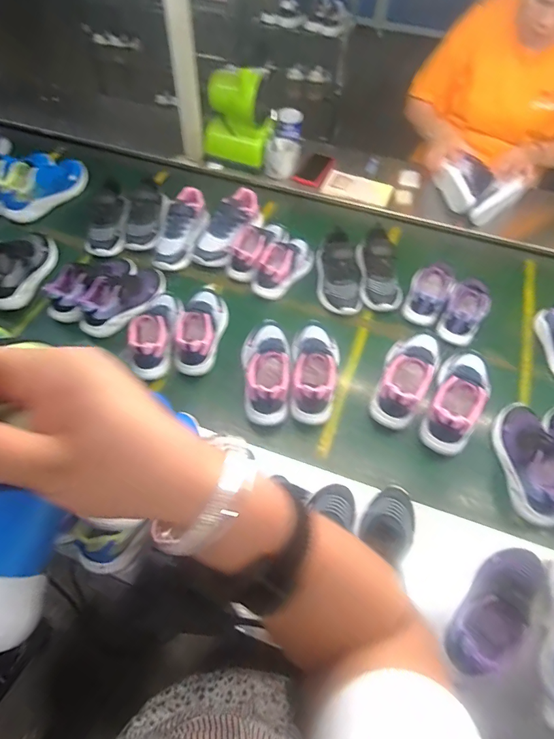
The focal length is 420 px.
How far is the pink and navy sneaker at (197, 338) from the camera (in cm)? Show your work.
Edge pixels: (212, 289), (182, 374)
True span across the view ≈ 18.9 cm
Span in the image = √((212 − 182)² + (374 − 289)²) = 90 px
Depth = focal length × true span / span in the image = 420 × 18.9 / 90 = 88.2 cm
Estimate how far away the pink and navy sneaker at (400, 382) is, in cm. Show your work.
Edge pixels: (425, 333), (384, 427)
True span across the view ≈ 19.9 cm
Span in the image = √((425 − 384)² + (427 − 333)²) = 103 px
Depth = focal length × true span / span in the image = 420 × 19.9 / 103 = 81.1 cm
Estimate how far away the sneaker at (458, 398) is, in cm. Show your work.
Edge pixels: (475, 352), (440, 454)
True span across the view ≈ 20.3 cm
Span in the image = √((475 − 440)² + (454 − 352)²) = 108 px
Depth = focal length × true span / span in the image = 420 × 20.3 / 108 = 78.9 cm
